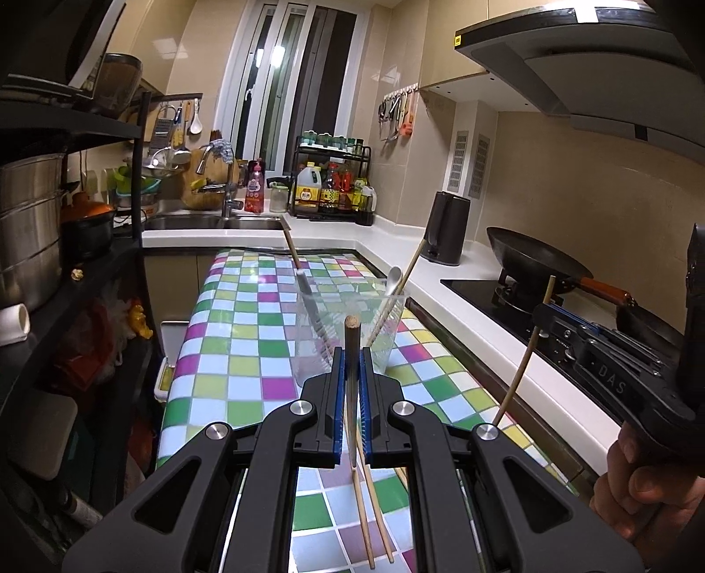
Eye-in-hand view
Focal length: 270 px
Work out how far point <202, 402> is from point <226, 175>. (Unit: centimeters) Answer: 112.2 centimeters
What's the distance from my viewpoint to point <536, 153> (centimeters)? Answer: 80.3 centimeters
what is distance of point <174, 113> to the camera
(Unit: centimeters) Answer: 95.5 centimeters
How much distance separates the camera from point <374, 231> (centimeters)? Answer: 123.7 centimeters
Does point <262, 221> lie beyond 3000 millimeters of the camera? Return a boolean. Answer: false
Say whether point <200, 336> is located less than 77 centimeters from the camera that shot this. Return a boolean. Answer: true
